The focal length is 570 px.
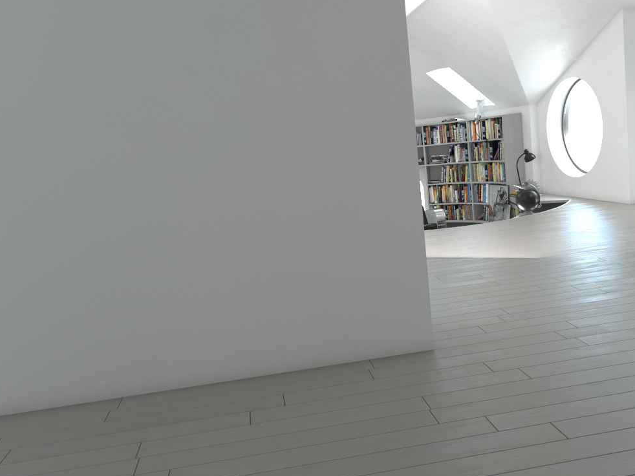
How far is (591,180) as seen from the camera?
8.13 meters

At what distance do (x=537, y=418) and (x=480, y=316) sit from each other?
133 cm

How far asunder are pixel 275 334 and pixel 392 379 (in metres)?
0.65

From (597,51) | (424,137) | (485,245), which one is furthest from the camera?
(424,137)

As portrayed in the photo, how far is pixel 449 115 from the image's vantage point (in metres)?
11.0

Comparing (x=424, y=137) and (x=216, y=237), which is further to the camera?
(x=424, y=137)

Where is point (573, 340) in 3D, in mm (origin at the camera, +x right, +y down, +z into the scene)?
(1364, 545, 3057)

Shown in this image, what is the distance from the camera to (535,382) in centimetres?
262

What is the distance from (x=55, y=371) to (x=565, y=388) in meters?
2.43

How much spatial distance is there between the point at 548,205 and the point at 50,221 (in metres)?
7.45

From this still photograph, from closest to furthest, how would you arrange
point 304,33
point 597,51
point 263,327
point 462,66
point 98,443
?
point 98,443 → point 304,33 → point 263,327 → point 597,51 → point 462,66

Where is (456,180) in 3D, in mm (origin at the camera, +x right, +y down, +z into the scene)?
(2650, -1094, 10895)

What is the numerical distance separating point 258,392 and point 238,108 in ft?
4.60

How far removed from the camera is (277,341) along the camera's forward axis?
303cm

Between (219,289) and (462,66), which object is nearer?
(219,289)

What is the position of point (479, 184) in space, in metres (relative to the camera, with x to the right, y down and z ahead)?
(2.98, -0.98, 10.49)

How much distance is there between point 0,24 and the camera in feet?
8.69

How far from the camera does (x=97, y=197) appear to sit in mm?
2815

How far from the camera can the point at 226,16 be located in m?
2.77

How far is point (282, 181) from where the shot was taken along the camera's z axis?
2.91 meters

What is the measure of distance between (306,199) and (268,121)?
0.44 m

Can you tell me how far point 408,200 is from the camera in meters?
3.01

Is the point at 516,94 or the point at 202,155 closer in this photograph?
the point at 202,155
